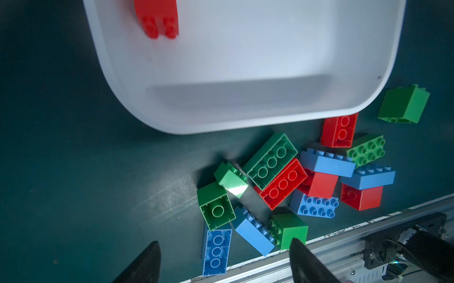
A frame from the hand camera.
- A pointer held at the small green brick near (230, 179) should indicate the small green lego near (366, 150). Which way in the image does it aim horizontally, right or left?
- right
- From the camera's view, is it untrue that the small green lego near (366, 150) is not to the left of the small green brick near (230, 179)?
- no
